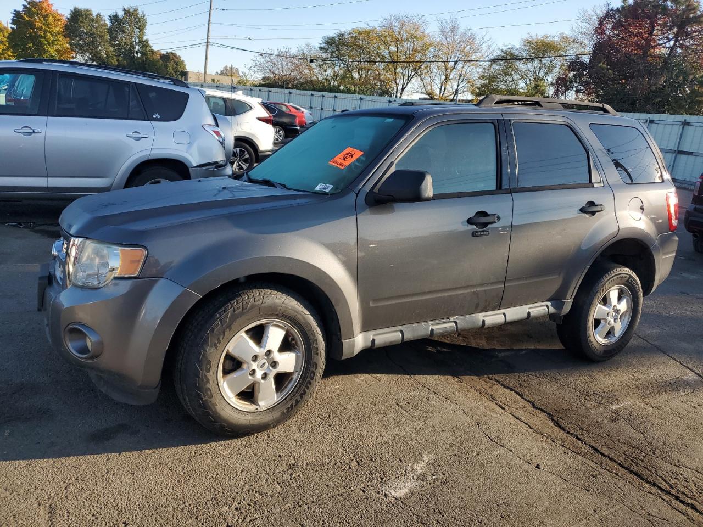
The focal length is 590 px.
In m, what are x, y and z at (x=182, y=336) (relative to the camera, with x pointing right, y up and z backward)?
(-0.86, -0.37, -3.01)

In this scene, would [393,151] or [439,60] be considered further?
[439,60]

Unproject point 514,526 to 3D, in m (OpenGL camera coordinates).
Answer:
(0.73, -1.18, -2.66)

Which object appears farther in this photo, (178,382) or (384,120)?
(384,120)

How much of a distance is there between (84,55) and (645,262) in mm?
87202

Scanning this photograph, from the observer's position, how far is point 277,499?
2.72 m

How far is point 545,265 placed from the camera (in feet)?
13.6

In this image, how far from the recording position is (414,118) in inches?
148

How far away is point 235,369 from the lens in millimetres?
3152

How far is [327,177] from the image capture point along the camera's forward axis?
367 cm

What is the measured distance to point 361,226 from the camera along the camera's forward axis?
3.38 meters

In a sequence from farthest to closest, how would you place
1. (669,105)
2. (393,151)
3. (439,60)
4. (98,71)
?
(439,60) > (669,105) > (98,71) > (393,151)

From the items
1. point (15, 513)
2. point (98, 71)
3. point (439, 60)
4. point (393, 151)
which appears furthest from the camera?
point (439, 60)

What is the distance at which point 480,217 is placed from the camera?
3787 mm

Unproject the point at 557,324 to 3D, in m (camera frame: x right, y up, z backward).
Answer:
(1.59, -0.47, -4.59)

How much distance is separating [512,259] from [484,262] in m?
0.24

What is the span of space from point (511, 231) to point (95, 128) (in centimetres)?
514

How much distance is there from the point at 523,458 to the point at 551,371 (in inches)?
53.3

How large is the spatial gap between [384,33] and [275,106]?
41730 mm

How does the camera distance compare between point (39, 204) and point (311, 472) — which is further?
point (39, 204)

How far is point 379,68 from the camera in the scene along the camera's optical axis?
60.8 metres

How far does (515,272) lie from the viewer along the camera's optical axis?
158 inches

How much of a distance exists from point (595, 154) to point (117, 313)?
11.6ft
